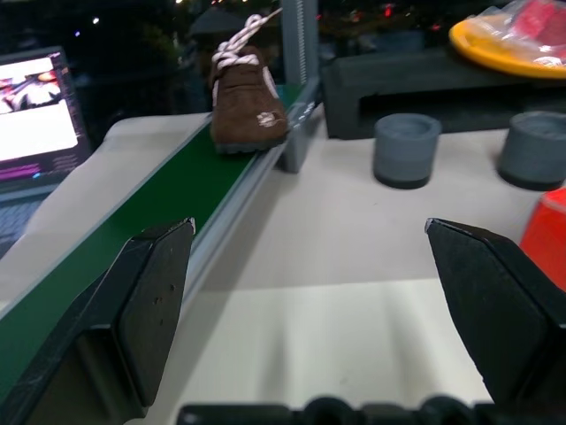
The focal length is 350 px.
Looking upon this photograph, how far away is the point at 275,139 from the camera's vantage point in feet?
0.99

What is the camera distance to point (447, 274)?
93 mm

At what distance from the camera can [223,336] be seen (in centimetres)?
24.4

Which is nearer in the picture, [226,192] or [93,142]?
[226,192]

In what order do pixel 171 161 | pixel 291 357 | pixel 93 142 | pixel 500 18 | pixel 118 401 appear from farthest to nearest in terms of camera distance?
pixel 93 142, pixel 500 18, pixel 171 161, pixel 291 357, pixel 118 401

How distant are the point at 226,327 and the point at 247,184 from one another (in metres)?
0.11

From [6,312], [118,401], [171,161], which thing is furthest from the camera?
[171,161]

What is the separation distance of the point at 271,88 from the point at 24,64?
1.529 feet

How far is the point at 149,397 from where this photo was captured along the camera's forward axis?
0.228 ft

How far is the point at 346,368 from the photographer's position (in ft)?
0.71

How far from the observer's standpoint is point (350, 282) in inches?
10.73

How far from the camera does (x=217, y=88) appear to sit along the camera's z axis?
0.32m

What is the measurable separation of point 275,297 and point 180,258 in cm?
18.4

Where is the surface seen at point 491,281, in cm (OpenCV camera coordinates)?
(4.5, 1.5, 7.4)

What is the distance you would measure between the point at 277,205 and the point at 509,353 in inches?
11.88

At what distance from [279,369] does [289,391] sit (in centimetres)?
1.6

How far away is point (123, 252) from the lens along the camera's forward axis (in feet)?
0.24

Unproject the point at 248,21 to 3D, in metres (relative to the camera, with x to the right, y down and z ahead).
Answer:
(-0.034, -0.191, 0.347)

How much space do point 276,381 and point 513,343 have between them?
176mm

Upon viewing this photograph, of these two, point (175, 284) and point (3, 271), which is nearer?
point (175, 284)

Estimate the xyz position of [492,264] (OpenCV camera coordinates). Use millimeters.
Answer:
(45, 11, 74)

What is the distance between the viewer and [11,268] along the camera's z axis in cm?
32.5

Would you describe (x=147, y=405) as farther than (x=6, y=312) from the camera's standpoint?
No
